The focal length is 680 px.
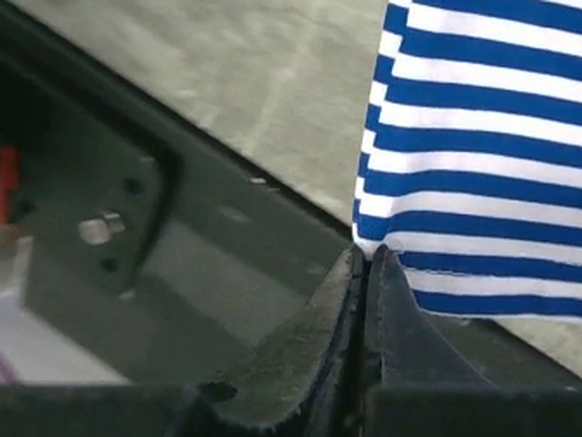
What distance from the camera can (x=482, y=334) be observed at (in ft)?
0.692

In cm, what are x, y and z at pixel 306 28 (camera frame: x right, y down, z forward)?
(0.5, -5.5, 19.7)

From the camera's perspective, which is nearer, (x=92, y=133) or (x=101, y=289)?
(x=92, y=133)

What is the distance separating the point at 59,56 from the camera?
247mm

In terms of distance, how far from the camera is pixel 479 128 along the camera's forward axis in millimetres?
175

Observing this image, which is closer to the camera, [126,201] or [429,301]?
[429,301]

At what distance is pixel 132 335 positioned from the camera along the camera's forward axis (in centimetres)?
28.9

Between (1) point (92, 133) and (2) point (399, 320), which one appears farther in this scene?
(1) point (92, 133)

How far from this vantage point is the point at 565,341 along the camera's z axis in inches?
7.86

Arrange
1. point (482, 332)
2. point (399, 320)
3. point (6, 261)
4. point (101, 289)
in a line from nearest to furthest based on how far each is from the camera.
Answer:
point (399, 320) → point (482, 332) → point (101, 289) → point (6, 261)

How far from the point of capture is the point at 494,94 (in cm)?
17.1

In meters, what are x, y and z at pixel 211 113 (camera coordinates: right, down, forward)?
(-0.025, -0.035, 0.227)

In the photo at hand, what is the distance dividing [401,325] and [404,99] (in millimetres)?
95

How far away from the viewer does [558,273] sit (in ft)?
0.610

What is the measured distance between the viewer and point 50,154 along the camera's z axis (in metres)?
0.257

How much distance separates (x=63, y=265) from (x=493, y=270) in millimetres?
176

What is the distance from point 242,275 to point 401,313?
0.148 meters

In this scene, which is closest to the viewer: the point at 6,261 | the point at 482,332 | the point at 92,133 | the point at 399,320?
the point at 399,320

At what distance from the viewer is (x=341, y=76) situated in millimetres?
198

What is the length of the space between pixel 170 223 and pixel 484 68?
13.2 centimetres

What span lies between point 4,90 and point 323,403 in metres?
0.218

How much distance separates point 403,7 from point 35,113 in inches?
5.64

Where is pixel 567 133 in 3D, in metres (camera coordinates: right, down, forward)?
(0.072, -0.022, 0.168)
